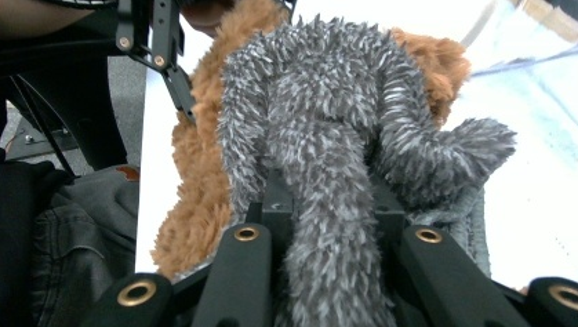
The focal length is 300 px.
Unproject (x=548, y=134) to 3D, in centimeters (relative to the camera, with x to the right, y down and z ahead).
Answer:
(24.4, -2.7, 27.9)

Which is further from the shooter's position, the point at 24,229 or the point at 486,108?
the point at 486,108

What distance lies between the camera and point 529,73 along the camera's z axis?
1.091 ft

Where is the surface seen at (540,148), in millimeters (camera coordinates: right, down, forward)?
(228, -14, 270)

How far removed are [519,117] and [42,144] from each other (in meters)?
1.55

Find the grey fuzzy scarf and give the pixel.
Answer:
(322, 129)

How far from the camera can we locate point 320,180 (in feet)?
0.25

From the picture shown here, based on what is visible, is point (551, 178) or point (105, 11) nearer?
point (551, 178)

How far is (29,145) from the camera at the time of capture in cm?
121.7

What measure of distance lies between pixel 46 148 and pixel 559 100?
1.55 metres

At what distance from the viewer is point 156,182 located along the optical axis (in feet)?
0.87

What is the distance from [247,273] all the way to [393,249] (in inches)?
1.46

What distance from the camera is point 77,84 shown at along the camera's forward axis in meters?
0.40

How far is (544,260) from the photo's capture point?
0.21 m

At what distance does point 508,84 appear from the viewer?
32.4 centimetres

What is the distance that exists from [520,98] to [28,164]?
1.658ft

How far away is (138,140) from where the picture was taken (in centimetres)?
122.1

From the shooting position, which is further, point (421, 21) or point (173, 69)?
point (421, 21)
